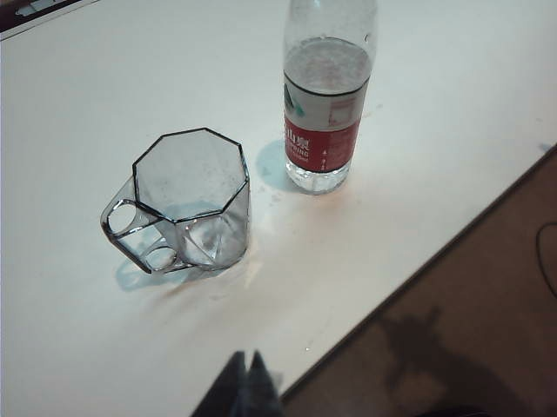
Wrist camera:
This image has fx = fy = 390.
Give me the depth of the grey faceted mug. (in m) No need to be exact.
Answer: About 0.36 metres.
How long would a straight line from the bottle at pixel (329, 34) to the grey faceted mug at pixel (184, 199) be? (in m) No need to be exact.
Answer: Roughly 0.19 metres.
In the real world, how wide is the grey faceted mug? (in m) No need to be exact.
Answer: My estimate is 0.10 metres.
Camera-to-bottle range? (in m) No need to be exact.
Answer: 0.26 metres from the camera.
